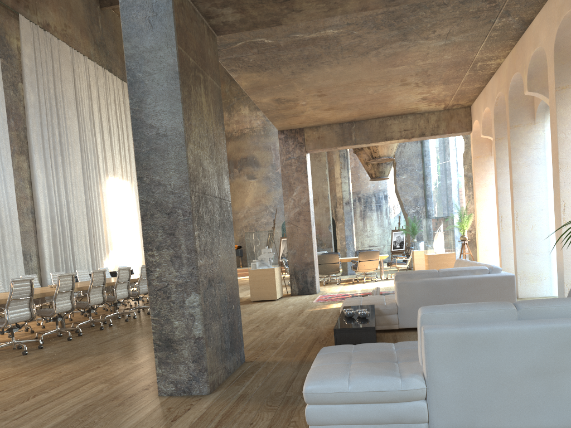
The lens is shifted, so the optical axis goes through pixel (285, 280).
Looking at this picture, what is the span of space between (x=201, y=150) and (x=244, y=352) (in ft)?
7.71

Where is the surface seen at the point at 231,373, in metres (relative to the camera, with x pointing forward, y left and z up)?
(4.56, 0.50, -0.86)

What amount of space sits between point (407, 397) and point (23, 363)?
16.4 ft

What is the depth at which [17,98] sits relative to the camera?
1441 cm

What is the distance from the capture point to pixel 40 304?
958 cm

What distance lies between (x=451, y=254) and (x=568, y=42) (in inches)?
220

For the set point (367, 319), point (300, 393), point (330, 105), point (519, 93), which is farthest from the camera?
point (330, 105)

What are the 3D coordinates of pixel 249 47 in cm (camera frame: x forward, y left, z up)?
(659, 48, 313)

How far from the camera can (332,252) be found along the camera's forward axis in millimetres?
15593

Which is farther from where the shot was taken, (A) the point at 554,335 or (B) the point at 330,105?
(B) the point at 330,105

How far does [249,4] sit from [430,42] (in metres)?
3.67

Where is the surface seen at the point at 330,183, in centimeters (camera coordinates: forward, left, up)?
(2496, -229, 492)

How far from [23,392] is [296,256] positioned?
25.1 feet

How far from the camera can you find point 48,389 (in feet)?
14.9

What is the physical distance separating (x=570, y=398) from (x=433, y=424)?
711mm

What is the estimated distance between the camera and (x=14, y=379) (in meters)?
5.09

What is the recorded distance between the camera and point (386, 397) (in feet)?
8.92

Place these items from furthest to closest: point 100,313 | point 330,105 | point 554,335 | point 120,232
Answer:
point 120,232 > point 100,313 > point 330,105 > point 554,335

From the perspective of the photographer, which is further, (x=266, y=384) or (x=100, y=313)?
(x=100, y=313)

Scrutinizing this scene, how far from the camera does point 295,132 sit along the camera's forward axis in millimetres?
11291

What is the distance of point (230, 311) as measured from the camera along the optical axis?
4637 mm

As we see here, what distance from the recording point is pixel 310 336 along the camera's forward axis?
6115mm

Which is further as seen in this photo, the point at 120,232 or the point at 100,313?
the point at 120,232
